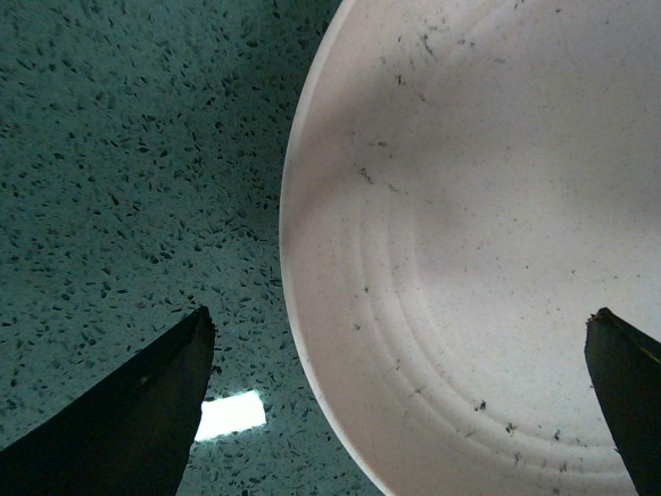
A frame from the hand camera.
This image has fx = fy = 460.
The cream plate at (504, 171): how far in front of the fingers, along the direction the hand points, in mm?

Moving straight along its axis, the tool tip reaches the level of the cream plate at (504, 171) after 55 mm.

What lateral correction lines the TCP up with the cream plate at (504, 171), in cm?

The side-to-side move that centers the gripper on the cream plate at (504, 171) is 3.7 cm to the right.

